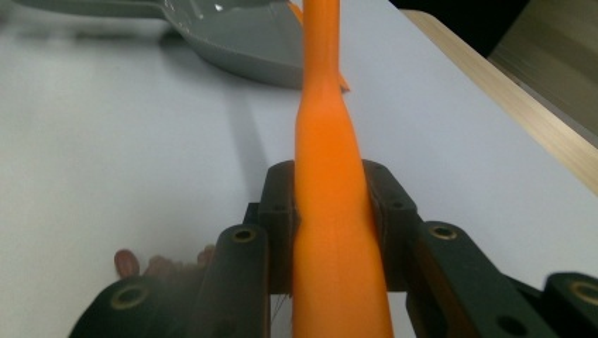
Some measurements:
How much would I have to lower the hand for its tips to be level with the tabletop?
Roughly 5.6 cm.
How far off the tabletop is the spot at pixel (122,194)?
Roughly 0.0 cm.
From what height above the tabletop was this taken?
Roughly 14.2 cm.
